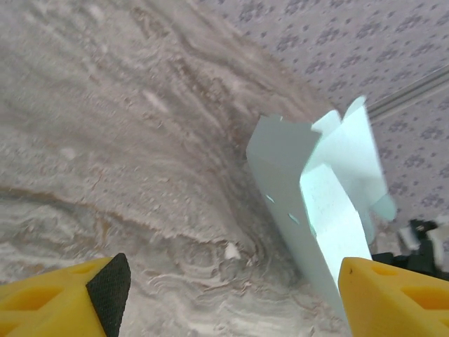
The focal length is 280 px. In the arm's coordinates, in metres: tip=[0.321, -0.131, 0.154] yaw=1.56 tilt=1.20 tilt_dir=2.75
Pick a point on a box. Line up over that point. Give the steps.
Box: at (316, 203)
Where the gripper would land: (84, 311)
Gap right in the picture: about 0.107 m
Gap up in the picture: about 0.071 m
Picture right, in the arm's axes = (cos(yaw), sin(yaw)) = (cos(1.56), sin(1.56)) = (0.011, 1.000)
Picture up, in the arm's axes = (-sin(yaw), cos(yaw)) = (-1.000, 0.011)
Move = gap right * picture right + gap up * picture up = 0.107 * (0.011, 1.000) + 0.071 * (-1.000, 0.011) = (-0.070, 0.108) m
New position = tip + move = (0.321, -0.131) + (-0.070, 0.108) = (0.251, -0.023) m
Length of the move = sqrt((-0.070)^2 + 0.108^2) = 0.129 m
Lined up to begin with (within 0.02 m)? 0.129 >= 0.02, so no
